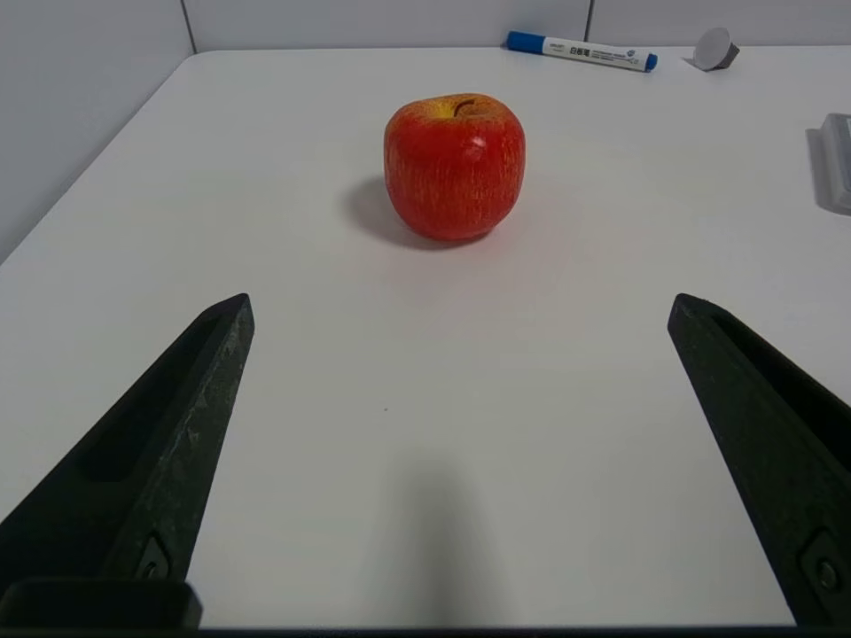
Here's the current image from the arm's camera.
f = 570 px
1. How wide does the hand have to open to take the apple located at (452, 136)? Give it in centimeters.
8.1cm.
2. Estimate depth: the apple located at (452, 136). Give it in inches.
12.2in.
